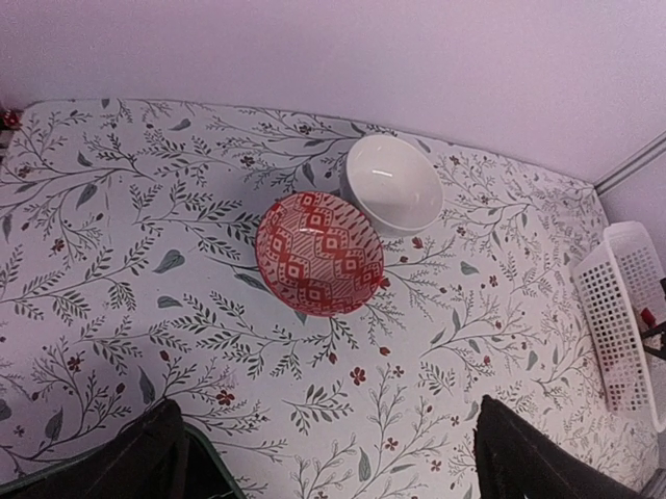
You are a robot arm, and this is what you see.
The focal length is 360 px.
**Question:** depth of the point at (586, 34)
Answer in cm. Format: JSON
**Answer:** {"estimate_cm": 32.8}

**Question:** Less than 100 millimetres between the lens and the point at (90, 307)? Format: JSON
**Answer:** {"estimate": false}

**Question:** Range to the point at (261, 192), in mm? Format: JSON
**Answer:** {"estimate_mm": 372}

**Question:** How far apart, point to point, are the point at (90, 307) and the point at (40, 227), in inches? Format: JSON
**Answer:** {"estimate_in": 4.1}

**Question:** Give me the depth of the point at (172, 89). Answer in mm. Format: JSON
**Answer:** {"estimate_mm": 365}

